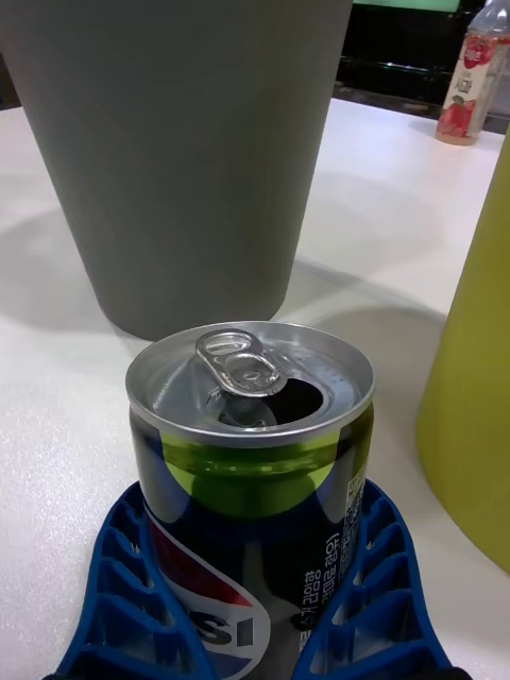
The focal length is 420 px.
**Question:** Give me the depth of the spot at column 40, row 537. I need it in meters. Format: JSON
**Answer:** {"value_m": 0.192}

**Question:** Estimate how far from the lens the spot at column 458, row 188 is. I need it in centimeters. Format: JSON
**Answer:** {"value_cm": 52.7}

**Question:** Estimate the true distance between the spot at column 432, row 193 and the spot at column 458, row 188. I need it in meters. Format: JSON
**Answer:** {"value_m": 0.043}

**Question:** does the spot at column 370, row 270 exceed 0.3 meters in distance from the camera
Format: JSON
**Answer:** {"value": true}

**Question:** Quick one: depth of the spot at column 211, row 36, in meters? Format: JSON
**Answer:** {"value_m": 0.166}

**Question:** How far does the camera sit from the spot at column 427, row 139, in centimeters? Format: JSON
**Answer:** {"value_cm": 67.9}

